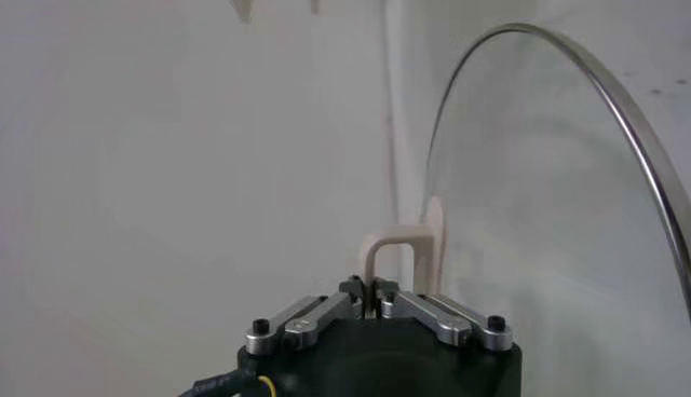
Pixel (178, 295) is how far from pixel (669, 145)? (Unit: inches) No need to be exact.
It comes to 24 in.
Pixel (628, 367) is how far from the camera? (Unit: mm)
Close to 174 mm.
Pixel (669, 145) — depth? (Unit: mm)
Depth: 153 mm.
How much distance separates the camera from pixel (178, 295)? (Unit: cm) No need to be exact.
It's 58 cm away.
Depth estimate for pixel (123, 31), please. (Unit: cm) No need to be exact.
Approximately 54 cm.
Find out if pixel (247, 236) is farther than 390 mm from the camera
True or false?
True
